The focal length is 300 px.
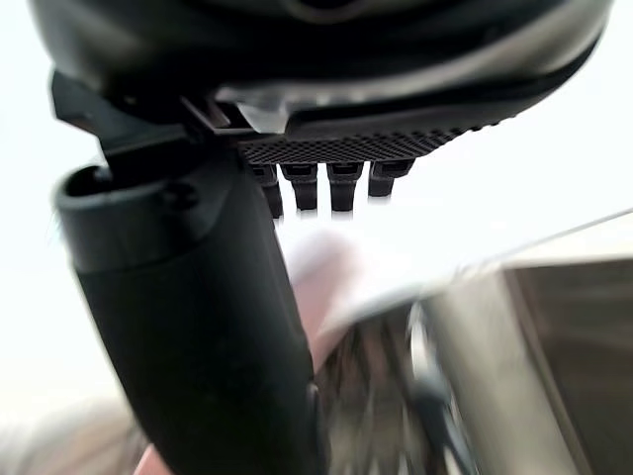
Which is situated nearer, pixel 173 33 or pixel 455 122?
pixel 173 33

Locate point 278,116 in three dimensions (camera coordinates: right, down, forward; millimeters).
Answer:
(-9, -24, 58)

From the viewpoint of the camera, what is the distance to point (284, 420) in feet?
0.212

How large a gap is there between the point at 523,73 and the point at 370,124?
0.090 feet

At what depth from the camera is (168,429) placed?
2.23 inches

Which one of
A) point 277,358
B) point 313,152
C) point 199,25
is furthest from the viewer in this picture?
point 313,152

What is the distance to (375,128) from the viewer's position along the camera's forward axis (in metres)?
0.065

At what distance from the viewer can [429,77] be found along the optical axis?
0.051 metres

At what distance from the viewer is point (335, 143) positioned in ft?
0.249

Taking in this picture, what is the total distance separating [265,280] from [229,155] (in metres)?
0.026

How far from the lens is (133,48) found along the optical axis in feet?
0.142

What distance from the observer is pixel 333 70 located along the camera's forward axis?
0.048 meters

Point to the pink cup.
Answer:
(330, 283)

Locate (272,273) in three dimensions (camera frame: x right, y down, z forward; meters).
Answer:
(-0.011, 0.007, 0.064)

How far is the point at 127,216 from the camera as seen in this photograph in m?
0.044

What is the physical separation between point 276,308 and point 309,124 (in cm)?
3.9

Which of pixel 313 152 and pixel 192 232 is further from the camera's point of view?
pixel 313 152
